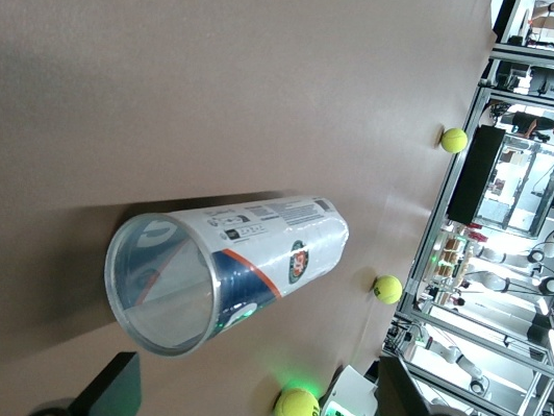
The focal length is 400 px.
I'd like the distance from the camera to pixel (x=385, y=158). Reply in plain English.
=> The depth is 66.8 cm.
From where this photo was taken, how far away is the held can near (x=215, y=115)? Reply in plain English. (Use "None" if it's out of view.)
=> None
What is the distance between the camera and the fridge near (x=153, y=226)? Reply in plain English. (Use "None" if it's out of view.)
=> None
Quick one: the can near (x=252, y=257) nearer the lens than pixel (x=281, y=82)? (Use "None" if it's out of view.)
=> yes
